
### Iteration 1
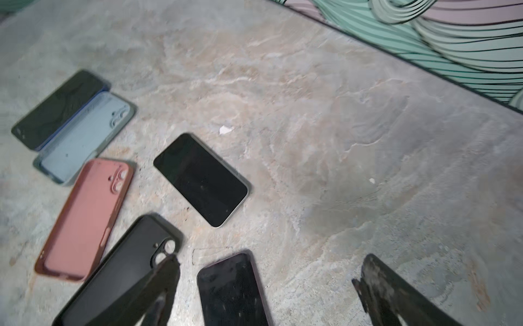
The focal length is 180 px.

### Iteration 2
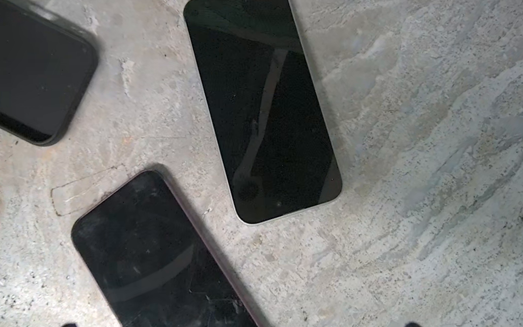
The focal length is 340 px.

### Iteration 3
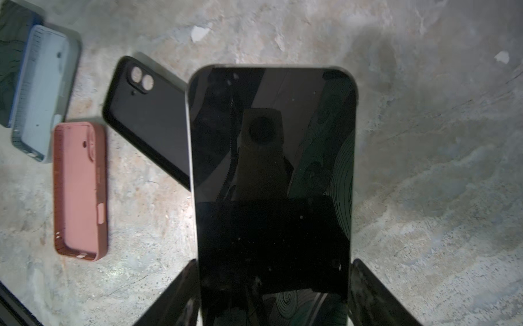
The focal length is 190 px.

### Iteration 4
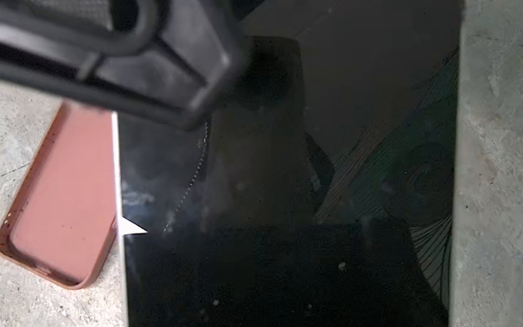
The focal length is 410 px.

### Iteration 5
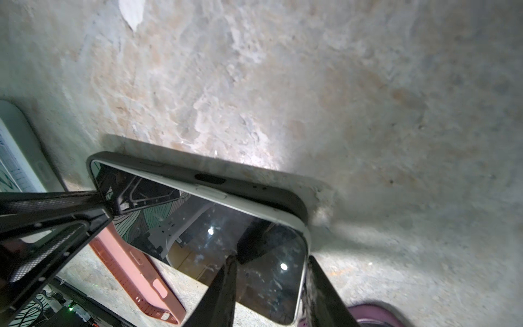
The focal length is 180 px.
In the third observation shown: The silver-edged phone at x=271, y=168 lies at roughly 8 centimetres from the camera.
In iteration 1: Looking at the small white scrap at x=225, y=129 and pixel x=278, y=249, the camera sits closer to pixel x=278, y=249.
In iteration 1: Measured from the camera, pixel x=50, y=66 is 35 centimetres away.
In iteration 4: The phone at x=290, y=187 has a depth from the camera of 9 centimetres.
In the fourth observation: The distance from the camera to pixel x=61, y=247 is 29 centimetres.
